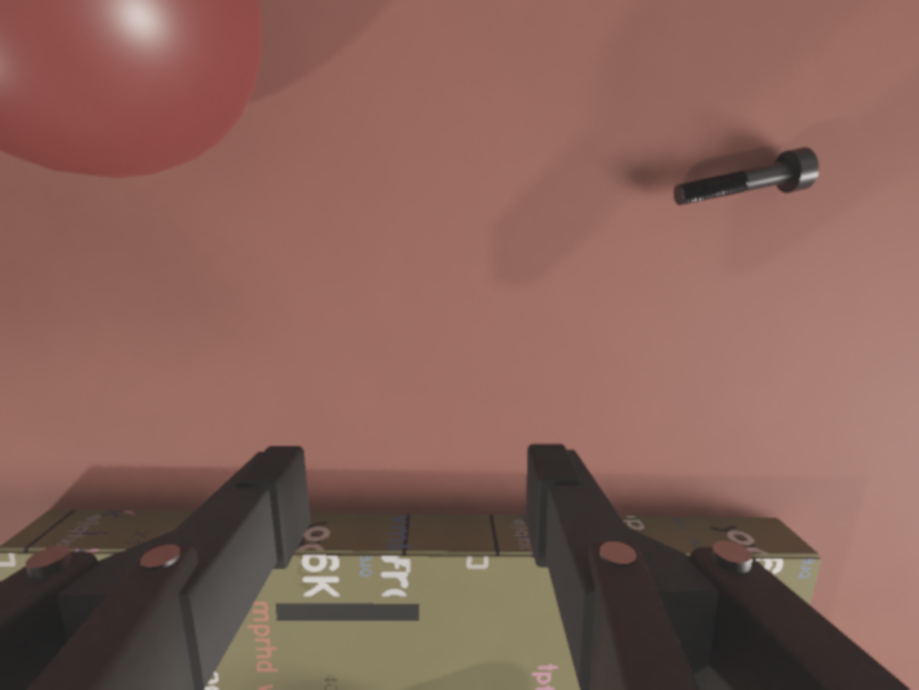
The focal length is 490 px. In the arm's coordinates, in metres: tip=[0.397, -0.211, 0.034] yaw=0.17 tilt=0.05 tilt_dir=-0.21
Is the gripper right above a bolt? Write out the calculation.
Bolt: pixel (783, 174)
Spot straight below the gripper: (423, 401)
Gap right in the picture ~ 0.100 m
Gap up in the picture ~ 0.066 m
Picture right, in the arm's axes = (cos(yaw), sin(yaw)) = (cos(0.17), sin(0.17)) = (0.986, 0.169)
Picture up, in the arm's axes = (-sin(yaw), cos(yaw)) = (-0.169, 0.986)
Move = gap right * picture right + gap up * picture up = 0.100 * (0.986, 0.169) + 0.066 * (-0.169, 0.986) = (0.087, 0.082) m
Target = tip + move = (0.397, -0.211) + (0.087, 0.082) = (0.484, -0.129) m
Distance to move = sqrt(0.087**2 + 0.082**2) = 0.120 m
Lined up (within 0.02 m)? 0.120 >= 0.02, so no
